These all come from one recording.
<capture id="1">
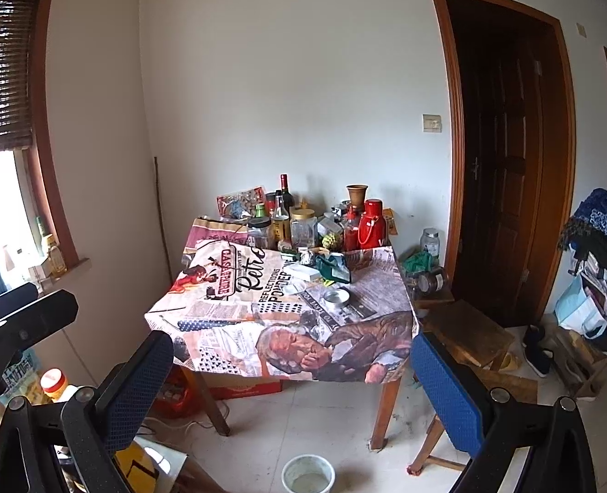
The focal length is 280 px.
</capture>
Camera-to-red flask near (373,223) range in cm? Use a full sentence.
The camera's distance to the red flask near (373,223) comes out to 96.5 centimetres.
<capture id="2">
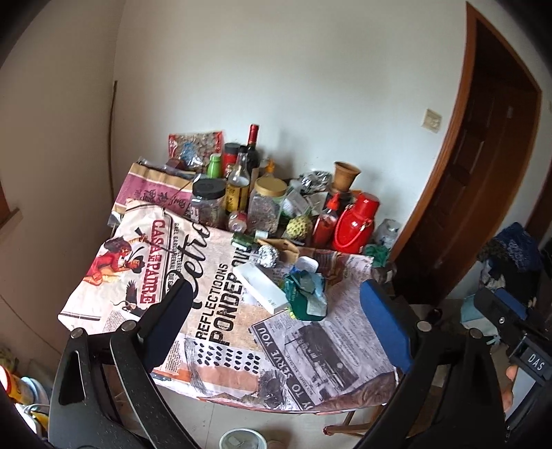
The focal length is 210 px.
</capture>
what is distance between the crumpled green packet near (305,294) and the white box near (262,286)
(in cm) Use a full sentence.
Measured point to point, the crumpled green packet near (305,294) and the white box near (262,286) are 9.6 centimetres apart.
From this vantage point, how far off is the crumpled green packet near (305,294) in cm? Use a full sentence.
In this image, the depth of the crumpled green packet near (305,294) is roughly 41.4 centimetres.
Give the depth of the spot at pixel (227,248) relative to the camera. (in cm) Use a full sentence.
As far as I can tell, the spot at pixel (227,248) is 55.7 centimetres from the camera.
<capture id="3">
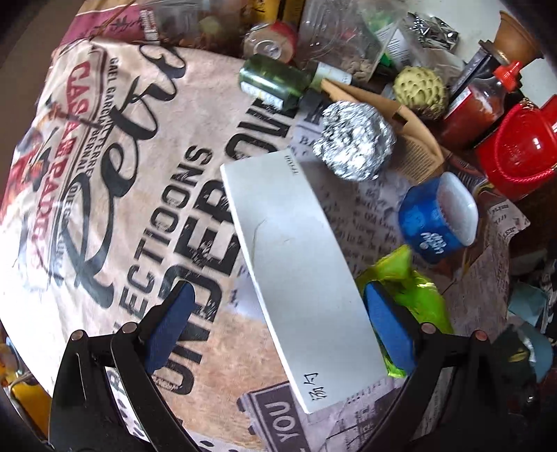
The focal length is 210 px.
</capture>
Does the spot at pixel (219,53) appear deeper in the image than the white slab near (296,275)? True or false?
true
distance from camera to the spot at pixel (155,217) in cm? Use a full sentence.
The camera depth at the spot at pixel (155,217) is 13.1 centimetres.
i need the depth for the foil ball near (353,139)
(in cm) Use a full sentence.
As far as I can tell, the foil ball near (353,139) is 11.7 centimetres from the camera.
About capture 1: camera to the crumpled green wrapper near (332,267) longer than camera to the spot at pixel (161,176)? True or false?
false
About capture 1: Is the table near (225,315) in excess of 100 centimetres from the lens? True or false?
false
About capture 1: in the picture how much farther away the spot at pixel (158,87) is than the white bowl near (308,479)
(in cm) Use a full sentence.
The spot at pixel (158,87) is farther from the camera than the white bowl near (308,479) by 35.2 centimetres.
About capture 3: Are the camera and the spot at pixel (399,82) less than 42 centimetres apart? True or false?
true
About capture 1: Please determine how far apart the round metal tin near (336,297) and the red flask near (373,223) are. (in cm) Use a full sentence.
The actual distance between the round metal tin near (336,297) and the red flask near (373,223) is close to 32.7 centimetres.
